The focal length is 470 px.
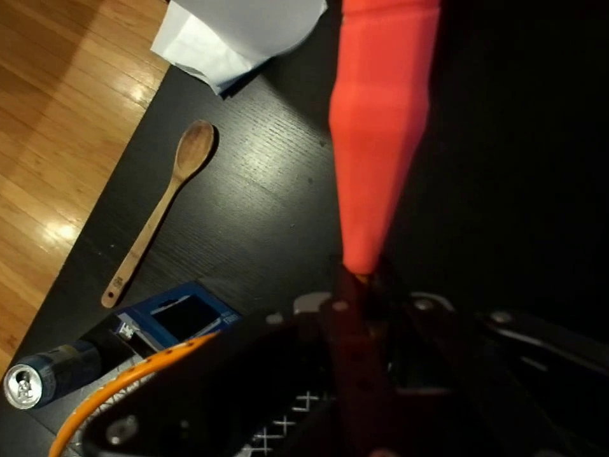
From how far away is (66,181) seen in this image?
1.465 m

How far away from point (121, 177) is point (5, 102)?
3.916ft

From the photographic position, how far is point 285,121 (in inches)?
24.41

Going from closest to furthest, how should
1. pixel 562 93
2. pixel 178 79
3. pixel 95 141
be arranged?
pixel 562 93 → pixel 178 79 → pixel 95 141

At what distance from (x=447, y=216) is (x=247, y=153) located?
270 millimetres

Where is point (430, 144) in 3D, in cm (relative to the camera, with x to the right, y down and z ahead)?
(15.5, -10.5, 59.2)

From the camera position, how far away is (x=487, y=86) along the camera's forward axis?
22.96 inches

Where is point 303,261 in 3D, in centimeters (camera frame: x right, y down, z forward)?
(-0.2, 4.3, 61.3)

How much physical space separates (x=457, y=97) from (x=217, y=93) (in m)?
0.304

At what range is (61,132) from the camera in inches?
57.92

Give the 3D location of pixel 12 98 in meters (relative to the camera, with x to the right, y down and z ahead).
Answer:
(-0.981, -0.438, 1.508)

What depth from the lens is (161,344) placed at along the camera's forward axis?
1.555 feet

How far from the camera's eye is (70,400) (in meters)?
0.671

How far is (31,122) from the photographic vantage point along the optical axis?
4.900 feet

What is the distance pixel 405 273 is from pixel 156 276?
1.113ft

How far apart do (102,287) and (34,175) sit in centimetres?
105.8

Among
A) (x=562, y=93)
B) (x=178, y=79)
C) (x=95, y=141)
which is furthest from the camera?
(x=95, y=141)

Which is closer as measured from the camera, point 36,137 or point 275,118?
point 275,118

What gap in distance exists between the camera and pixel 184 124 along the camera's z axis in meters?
0.640

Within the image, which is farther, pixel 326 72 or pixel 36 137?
pixel 36 137

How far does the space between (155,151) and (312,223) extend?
0.245 meters

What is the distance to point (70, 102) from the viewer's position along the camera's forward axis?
1.467m

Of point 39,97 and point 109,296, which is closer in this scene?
point 109,296
